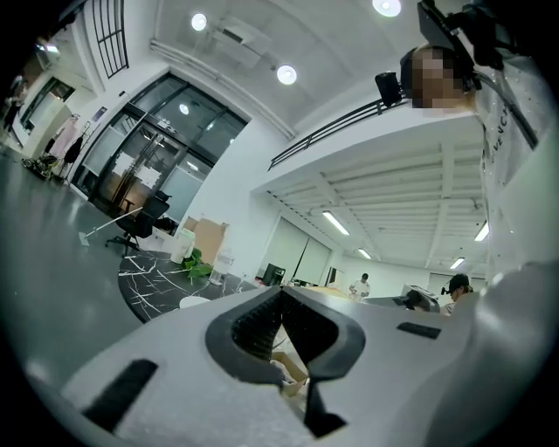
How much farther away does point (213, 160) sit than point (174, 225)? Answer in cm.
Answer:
53 centimeters
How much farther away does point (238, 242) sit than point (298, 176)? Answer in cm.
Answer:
115 centimeters
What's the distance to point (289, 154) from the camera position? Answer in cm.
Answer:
323 centimeters
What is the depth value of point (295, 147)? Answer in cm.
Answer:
306 centimeters
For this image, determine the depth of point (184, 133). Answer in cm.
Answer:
272 centimeters
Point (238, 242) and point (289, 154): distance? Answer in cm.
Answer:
270 centimeters
